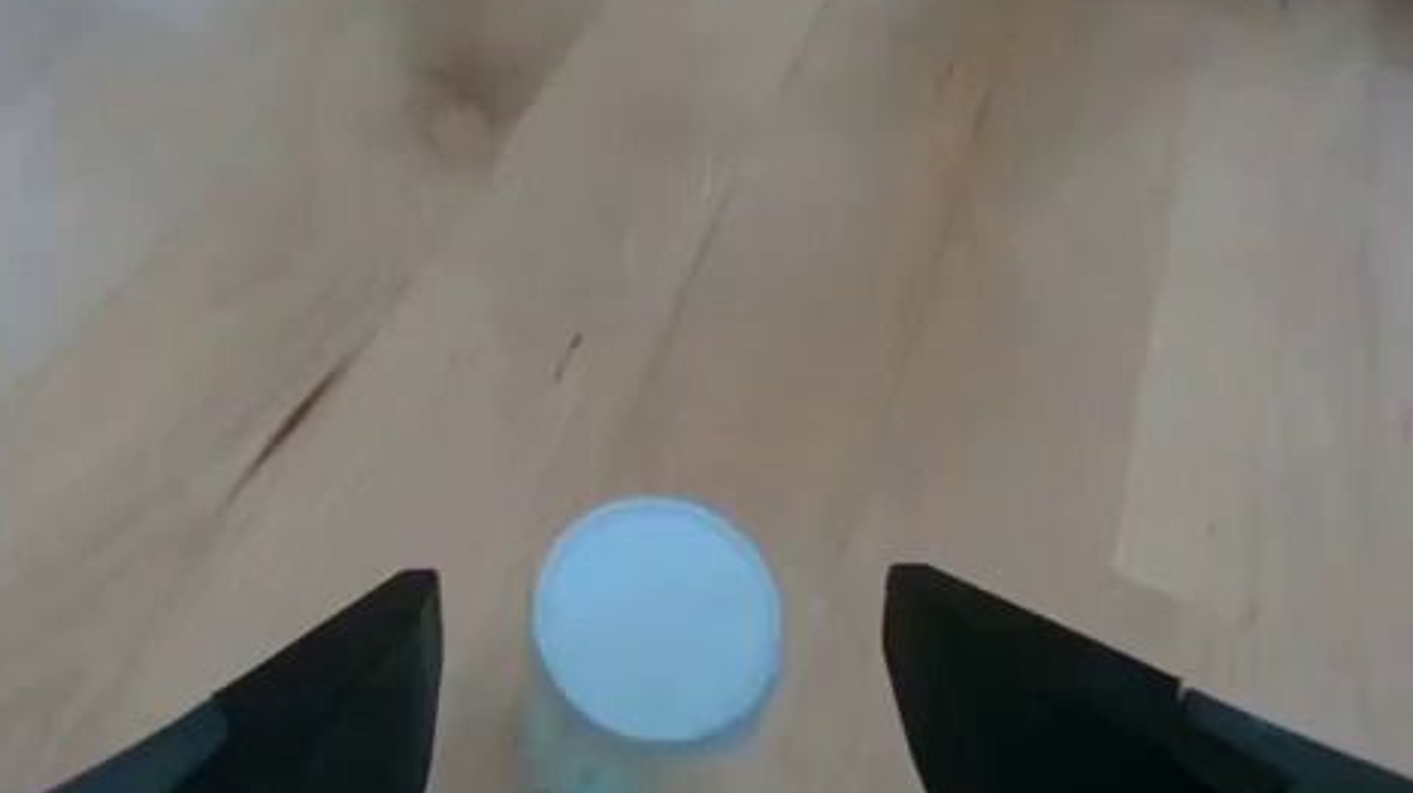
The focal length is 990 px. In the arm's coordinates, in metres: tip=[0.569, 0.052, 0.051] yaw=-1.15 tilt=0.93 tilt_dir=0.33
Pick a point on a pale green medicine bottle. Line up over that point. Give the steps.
Pale green medicine bottle: at (655, 640)
Going straight down, the gripper lands at: (680, 616)
Gap right in the image ≈ -0.005 m
Gap up in the image ≈ -0.006 m
Image right, in the arm's axes = (cos(yaw), sin(yaw)) = (cos(-1.15), sin(-1.15)) = (0.408, -0.913)
Image up, in the arm's axes = (-sin(yaw), cos(yaw)) = (0.913, 0.408)
Move = gap right · image right + gap up · image up = -0.005 · (0.408, -0.913) + (-0.006) · (0.913, 0.408) = (-0.008, 0.002) m
New position = tip + move = (0.569, 0.052) + (-0.008, 0.002) = (0.561, 0.054) m
Distance to move = √((-0.008)² + 0.002²) = 0.008 m
Already lined up (within 0.02 m)? 0.008 < 0.02, so yes
